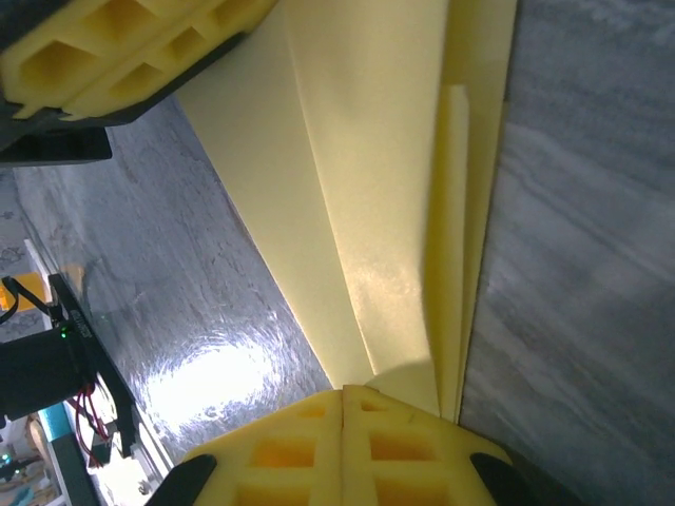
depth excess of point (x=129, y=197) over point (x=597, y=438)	5.0 inches
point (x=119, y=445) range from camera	12.5 inches
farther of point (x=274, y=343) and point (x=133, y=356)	Point (x=133, y=356)
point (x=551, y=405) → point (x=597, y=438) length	0.3 inches
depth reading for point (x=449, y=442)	2.7 inches
